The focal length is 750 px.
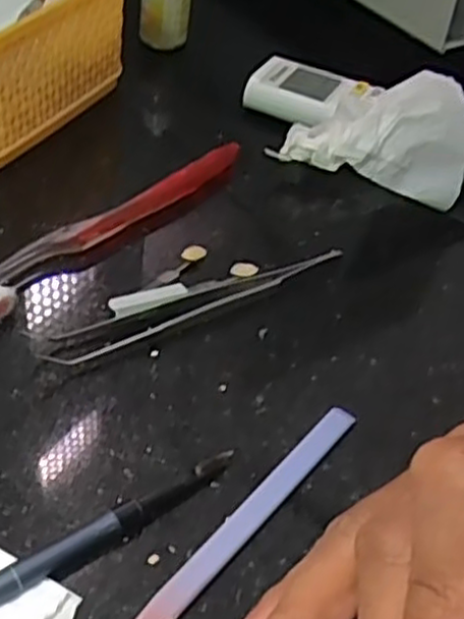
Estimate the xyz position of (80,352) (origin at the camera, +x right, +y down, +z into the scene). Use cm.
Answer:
(-5.9, 1.7, 28.9)

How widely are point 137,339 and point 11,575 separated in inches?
4.41

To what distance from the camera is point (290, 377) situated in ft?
0.97

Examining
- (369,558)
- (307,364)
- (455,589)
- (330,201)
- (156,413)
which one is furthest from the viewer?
(330,201)

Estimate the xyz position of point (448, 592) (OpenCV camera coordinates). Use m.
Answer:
(0.038, 0.050, 0.133)

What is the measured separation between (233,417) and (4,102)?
187 millimetres

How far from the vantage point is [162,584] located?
0.22 m

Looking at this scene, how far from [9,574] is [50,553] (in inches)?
0.55

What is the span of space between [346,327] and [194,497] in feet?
0.35

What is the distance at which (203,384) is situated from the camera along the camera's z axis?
286 mm

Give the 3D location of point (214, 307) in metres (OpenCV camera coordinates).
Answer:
(-0.008, 0.000, 0.310)

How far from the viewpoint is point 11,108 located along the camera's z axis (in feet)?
1.17

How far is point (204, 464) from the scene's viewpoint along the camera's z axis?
0.25 metres

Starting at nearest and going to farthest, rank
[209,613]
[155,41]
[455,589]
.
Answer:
1. [455,589]
2. [209,613]
3. [155,41]

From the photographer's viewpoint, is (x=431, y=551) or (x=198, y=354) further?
(x=198, y=354)

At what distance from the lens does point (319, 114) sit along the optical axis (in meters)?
0.45

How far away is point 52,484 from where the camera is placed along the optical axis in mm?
243

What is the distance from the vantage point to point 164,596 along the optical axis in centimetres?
21.7

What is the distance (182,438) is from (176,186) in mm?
140

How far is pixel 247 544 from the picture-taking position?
0.780ft

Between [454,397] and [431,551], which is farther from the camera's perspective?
[454,397]

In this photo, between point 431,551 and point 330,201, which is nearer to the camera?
point 431,551

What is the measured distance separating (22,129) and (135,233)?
8.3 cm
